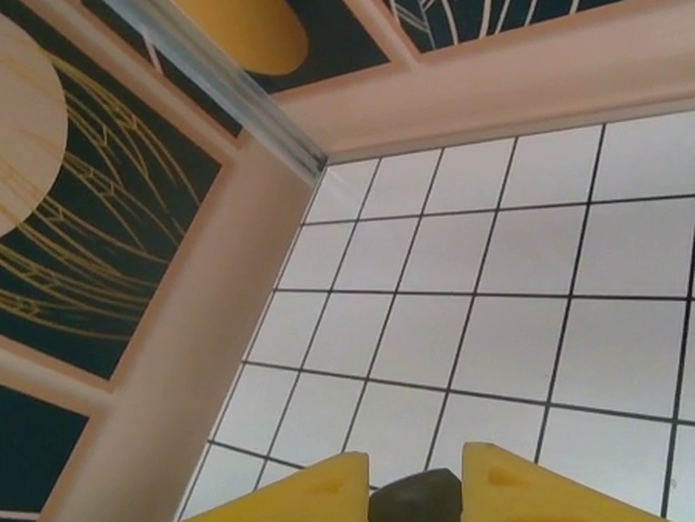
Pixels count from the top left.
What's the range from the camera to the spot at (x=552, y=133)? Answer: 643 mm.
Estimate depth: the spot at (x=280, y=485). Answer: 79 mm.
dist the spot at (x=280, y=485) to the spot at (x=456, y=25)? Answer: 612 mm.
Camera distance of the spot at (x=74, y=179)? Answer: 698 mm.
